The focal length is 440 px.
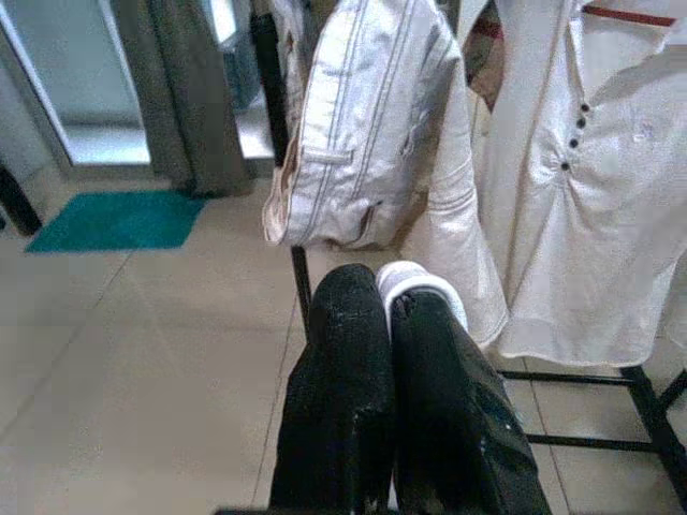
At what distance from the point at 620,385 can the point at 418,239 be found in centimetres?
73.0

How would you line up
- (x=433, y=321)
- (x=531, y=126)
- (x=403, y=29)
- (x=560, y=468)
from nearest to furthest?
(x=433, y=321) → (x=403, y=29) → (x=531, y=126) → (x=560, y=468)

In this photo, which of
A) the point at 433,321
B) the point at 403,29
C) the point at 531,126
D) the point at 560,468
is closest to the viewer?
the point at 433,321

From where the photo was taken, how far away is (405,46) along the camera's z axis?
374 mm

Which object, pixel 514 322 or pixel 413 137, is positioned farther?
pixel 514 322

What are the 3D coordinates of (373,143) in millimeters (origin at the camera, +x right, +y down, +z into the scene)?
(24, -111, 425)

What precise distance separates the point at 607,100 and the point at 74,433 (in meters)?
1.074

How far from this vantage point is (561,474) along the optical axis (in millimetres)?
814

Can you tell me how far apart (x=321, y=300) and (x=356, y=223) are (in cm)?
40.6

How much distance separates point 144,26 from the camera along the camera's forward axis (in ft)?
3.606

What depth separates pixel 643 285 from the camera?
1.740 ft

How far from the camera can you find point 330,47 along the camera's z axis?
387 mm

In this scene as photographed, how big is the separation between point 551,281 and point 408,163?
0.282 metres

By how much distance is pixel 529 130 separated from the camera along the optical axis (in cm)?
50.8

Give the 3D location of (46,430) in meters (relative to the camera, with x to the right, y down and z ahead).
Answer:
(-0.622, 0.360, 0.891)

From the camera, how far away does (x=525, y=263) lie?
0.584m

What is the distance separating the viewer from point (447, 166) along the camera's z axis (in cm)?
41.5

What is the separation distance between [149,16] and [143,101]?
0.741 feet

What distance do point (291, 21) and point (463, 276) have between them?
328 millimetres

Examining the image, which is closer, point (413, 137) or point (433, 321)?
point (433, 321)

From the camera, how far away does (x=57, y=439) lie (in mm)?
878

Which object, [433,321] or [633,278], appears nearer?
[433,321]

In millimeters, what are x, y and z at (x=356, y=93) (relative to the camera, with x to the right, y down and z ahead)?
(8, -150, 401)
